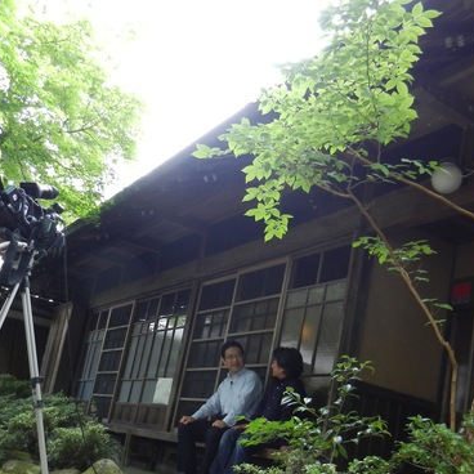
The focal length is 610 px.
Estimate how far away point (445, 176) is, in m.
4.582
